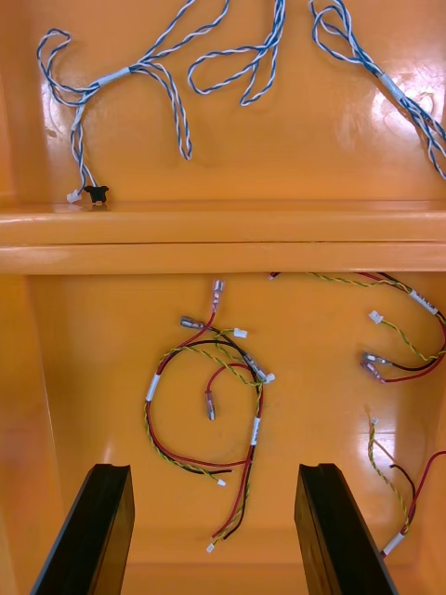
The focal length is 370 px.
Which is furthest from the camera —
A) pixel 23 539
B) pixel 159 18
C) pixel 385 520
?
pixel 385 520

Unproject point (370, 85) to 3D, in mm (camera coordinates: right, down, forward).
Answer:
(94, -128, 220)

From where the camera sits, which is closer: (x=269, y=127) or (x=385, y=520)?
(x=269, y=127)

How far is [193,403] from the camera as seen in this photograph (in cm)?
27.6

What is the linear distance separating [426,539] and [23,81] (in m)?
0.449

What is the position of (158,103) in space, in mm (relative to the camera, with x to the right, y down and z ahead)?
(-35, -118, 223)

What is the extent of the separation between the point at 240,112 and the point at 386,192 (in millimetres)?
107

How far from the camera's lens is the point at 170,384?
0.272 meters

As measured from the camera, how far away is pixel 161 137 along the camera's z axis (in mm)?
228

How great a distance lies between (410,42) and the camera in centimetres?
21.3

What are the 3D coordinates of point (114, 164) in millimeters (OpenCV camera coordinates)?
(-64, -85, 233)

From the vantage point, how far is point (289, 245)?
18.3 cm

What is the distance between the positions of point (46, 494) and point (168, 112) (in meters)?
0.290

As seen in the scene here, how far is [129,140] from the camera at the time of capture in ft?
0.750

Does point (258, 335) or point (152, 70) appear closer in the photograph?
point (152, 70)

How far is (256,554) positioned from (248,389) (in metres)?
0.159

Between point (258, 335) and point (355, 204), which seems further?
point (258, 335)

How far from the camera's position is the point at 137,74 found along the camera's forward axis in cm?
21.8

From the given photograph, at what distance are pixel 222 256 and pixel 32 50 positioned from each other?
0.171 m

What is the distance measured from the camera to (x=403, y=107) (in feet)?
0.729

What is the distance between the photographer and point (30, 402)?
25.5 cm

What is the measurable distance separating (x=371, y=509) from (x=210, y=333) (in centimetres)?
20.4

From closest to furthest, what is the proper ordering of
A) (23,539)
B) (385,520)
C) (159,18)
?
(159,18), (23,539), (385,520)
